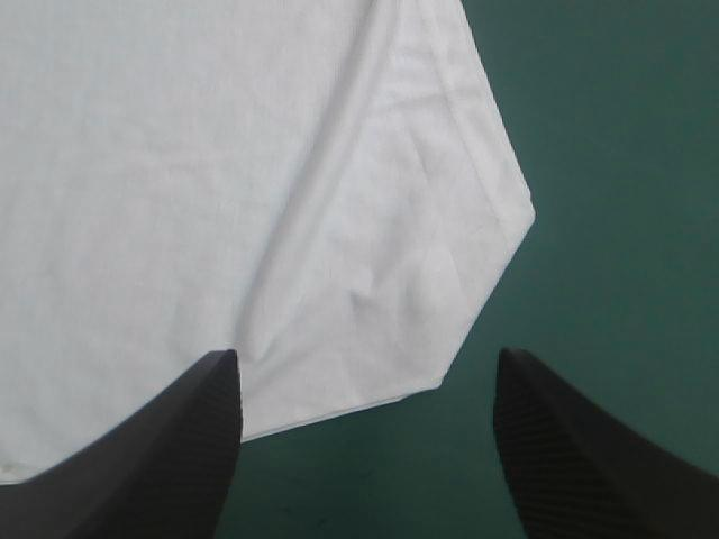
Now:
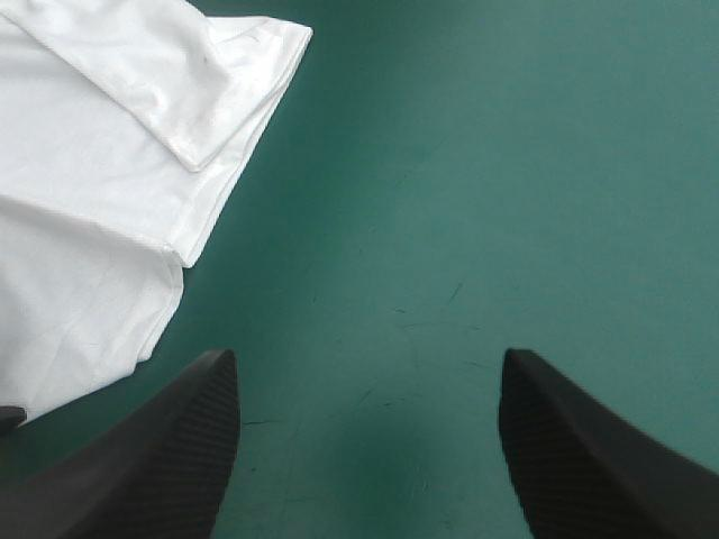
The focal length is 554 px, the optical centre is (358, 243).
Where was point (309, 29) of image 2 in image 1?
out of view
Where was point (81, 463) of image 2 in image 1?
on the gripper
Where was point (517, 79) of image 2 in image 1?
out of view
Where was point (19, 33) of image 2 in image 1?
out of view
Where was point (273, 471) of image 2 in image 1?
hidden
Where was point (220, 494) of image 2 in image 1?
on the gripper
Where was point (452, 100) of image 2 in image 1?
out of view
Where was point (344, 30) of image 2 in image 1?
out of view
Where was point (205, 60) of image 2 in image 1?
out of view
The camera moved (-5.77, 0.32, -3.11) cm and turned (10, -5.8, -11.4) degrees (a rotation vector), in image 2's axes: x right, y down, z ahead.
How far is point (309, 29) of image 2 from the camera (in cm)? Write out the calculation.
In image 1: out of view, so can't triangulate
Estimated depth ≈ 41.3 cm
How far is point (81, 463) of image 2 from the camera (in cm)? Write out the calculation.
In image 1: it moves with the camera, so can't triangulate
Estimated depth ≈ 7.7 cm
